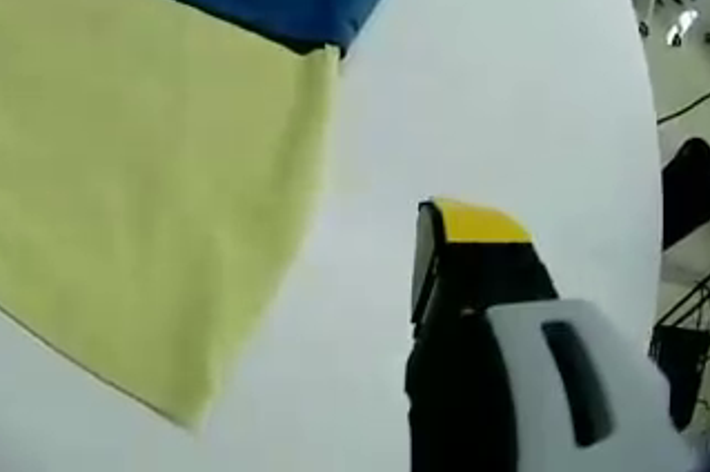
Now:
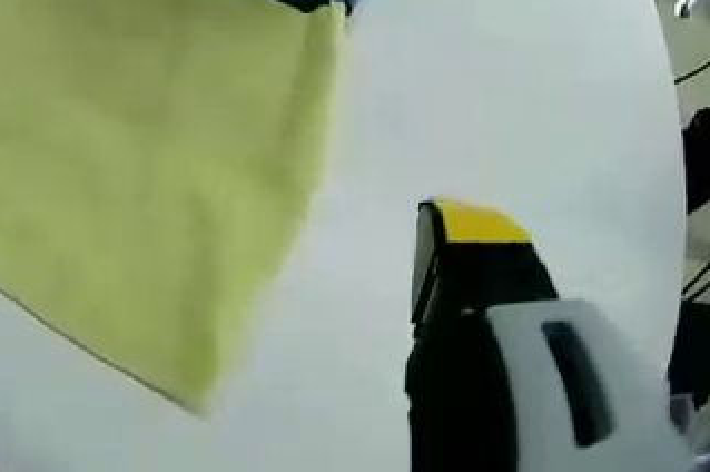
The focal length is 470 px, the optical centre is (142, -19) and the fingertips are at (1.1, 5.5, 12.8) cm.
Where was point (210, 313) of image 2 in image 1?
[203, 336]
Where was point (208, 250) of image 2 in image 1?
[202, 279]
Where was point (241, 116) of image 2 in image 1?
[236, 154]
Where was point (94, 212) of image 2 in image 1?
[94, 238]
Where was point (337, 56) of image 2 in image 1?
[330, 99]
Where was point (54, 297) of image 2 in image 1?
[53, 317]
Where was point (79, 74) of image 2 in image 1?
[81, 106]
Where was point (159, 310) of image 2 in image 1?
[154, 332]
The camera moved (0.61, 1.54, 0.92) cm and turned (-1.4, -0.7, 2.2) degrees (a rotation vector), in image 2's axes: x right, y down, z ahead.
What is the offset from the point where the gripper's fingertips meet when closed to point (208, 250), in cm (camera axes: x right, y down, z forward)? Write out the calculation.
Same point in image 1: (202, 279)
Lens distortion: too large to triangulate
Estimated depth ≈ 18.4 cm
Right of the camera ≈ 2.9 cm
Down from the camera ≈ 12.0 cm
From the fingertips = (right, down, depth) − fingertips = (2.9, 12.0, 18.4) − (1.1, 5.5, 12.8) = (1.8, 6.5, 5.6) cm
If I closed now, would that point be between the fingertips? no
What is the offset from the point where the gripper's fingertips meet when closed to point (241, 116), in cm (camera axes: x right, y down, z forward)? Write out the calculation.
Same point in image 1: (236, 154)
Lens distortion: too large to triangulate
Estimated depth ≈ 23.4 cm
Right of the camera ≈ 5.2 cm
Down from the camera ≈ 7.1 cm
From the fingertips = (right, down, depth) − fingertips = (5.2, 7.1, 23.4) − (1.1, 5.5, 12.8) = (4.1, 1.6, 10.6) cm
If I closed now, would that point be between the fingertips? no
